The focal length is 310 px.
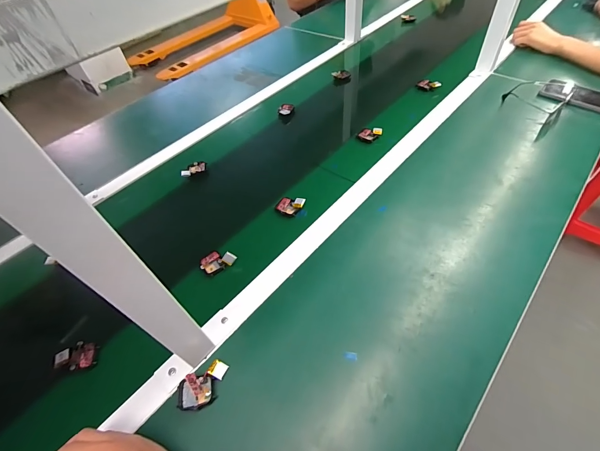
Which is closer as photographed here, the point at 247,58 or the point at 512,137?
the point at 512,137

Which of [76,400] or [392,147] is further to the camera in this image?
[392,147]

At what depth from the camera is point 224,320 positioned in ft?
1.522

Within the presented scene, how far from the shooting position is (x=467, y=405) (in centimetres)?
40.7

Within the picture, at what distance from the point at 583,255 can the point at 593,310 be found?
0.211 metres

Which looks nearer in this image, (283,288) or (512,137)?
(283,288)

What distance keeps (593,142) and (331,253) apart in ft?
1.932

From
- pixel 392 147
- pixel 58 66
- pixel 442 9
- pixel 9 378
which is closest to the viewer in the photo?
pixel 58 66

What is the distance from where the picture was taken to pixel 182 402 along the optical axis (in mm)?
393

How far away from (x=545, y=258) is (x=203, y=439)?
0.548m

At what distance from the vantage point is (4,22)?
0.172 meters

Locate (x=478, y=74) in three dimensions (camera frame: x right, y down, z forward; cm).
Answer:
(46.5, -39.3, 81.1)

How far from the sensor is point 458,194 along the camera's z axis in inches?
23.02

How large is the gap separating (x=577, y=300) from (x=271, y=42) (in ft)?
4.979

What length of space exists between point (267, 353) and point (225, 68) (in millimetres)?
954

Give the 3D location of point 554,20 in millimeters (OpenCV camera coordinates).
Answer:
(847, -682, 1034)

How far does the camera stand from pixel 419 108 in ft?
2.515

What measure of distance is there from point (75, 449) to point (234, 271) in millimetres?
289

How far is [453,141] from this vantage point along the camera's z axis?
691mm

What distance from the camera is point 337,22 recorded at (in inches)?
51.69

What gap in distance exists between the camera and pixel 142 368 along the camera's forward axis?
1.687 feet

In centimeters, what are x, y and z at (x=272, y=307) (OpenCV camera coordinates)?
(-4.1, 12.5, 47.5)

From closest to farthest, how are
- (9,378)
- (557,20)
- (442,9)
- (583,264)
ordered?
(9,378) → (557,20) → (583,264) → (442,9)
